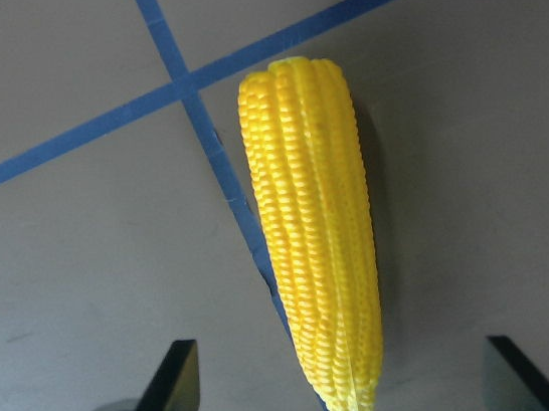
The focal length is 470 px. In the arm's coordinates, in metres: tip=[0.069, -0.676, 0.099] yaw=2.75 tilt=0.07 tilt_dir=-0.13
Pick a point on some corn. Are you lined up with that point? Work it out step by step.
Corn: pixel (296, 110)
Going straight down, the gripper lands at: (335, 301)
Gap right in the image ≈ -0.017 m
Gap up in the image ≈ 0.083 m
Image right, in the arm's axes = (cos(yaw), sin(yaw)) = (cos(2.75), sin(2.75)) = (-0.924, 0.382)
Image up, in the arm's axes = (-sin(yaw), cos(yaw)) = (-0.382, -0.924)
Move = gap right · image right + gap up · image up = -0.017 · (-0.924, 0.382) + 0.083 · (-0.382, -0.924) = (-0.016, -0.083) m
New position = tip + move = (0.069, -0.676) + (-0.016, -0.083) = (0.053, -0.759) m
Length of the move = √((-0.016)² + (-0.083)²) = 0.085 m
Lined up (within 0.02 m)? 0.085 ≥ 0.02, so no
